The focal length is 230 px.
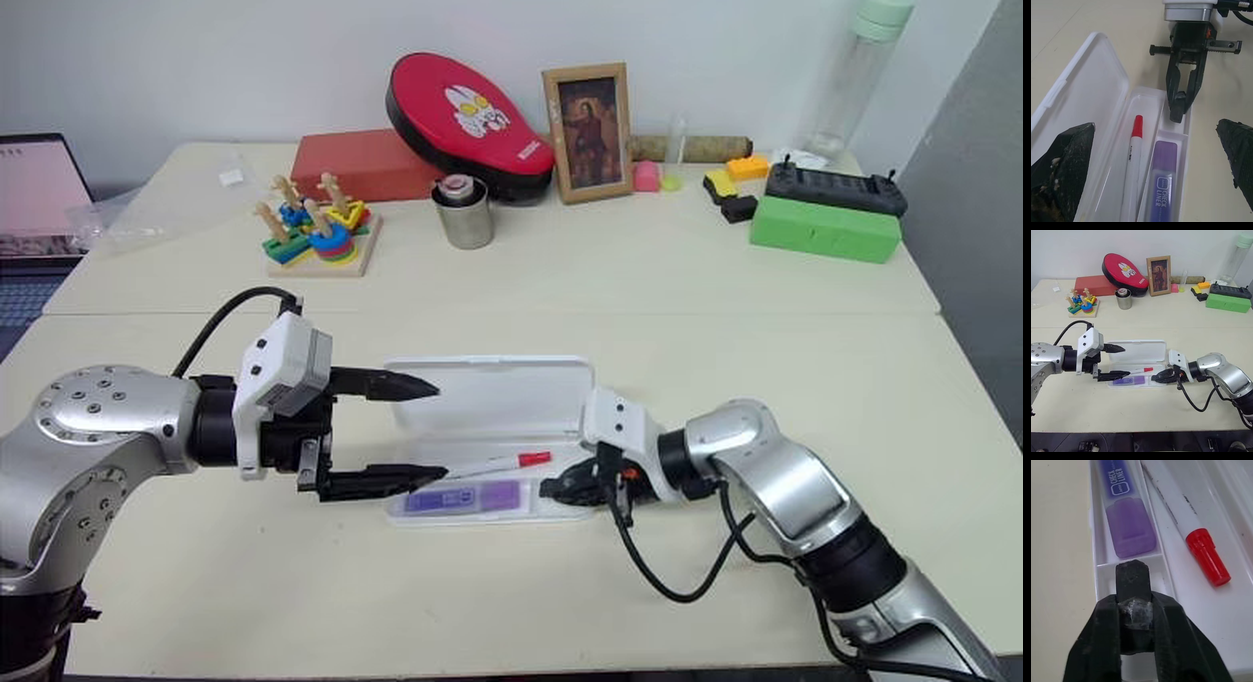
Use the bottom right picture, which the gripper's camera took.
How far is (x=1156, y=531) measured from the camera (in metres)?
0.139

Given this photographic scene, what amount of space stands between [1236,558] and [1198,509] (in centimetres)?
4.2

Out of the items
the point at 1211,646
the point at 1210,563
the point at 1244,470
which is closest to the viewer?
the point at 1211,646

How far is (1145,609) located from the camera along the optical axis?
8.6cm

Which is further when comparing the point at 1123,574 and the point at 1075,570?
the point at 1075,570

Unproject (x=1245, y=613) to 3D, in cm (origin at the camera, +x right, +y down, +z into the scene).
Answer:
(5.3, 2.2, 12.4)

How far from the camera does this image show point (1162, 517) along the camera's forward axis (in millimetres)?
157

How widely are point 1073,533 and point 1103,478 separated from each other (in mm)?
47

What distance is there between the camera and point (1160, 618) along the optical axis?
0.077 metres

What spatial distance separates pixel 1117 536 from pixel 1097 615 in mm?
76

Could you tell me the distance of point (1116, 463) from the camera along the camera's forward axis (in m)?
0.174

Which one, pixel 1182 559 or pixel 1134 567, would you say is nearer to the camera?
pixel 1134 567

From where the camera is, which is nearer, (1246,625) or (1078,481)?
(1246,625)

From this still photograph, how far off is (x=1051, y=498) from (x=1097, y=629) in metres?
0.151

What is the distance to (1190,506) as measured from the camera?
0.494ft

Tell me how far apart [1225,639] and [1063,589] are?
3.75 inches

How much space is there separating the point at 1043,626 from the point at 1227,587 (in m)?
0.107

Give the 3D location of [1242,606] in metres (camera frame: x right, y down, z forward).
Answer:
(0.052, 0.018, 0.126)

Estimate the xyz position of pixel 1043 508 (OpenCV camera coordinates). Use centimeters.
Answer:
(-8.0, -5.1, 17.8)

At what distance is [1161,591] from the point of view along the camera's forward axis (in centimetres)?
13.2

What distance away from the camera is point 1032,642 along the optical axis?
4.81 inches

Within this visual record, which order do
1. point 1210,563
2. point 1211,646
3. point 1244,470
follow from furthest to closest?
point 1244,470 → point 1210,563 → point 1211,646

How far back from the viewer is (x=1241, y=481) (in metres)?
0.166
